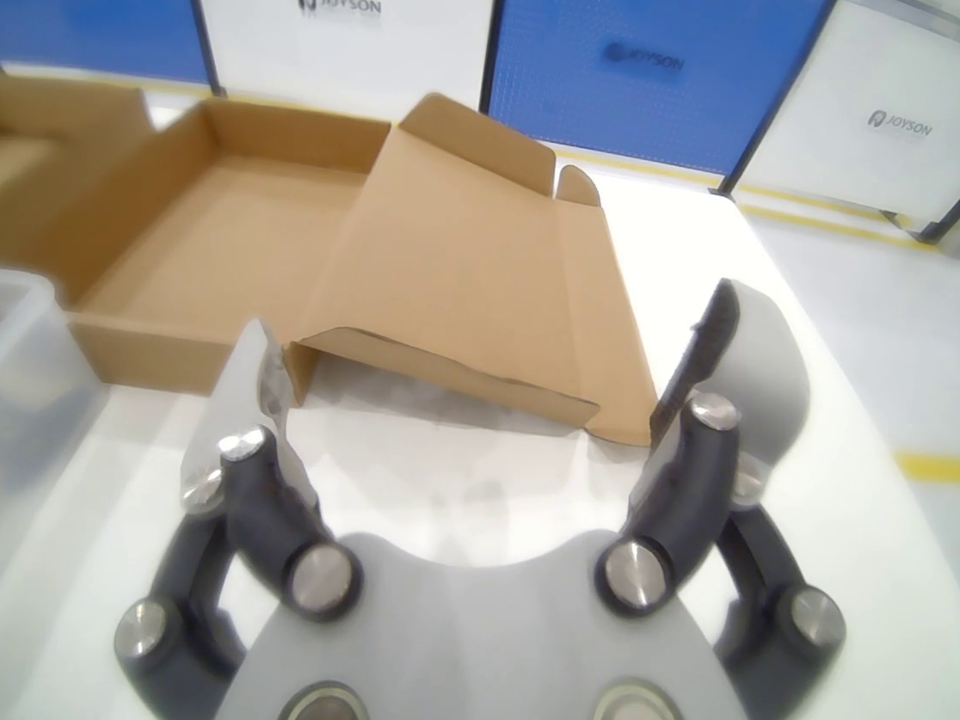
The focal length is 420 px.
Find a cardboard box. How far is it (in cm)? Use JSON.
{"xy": [425, 249], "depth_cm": 34.1}
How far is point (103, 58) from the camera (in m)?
2.194
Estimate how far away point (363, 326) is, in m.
0.266
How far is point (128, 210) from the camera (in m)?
0.361
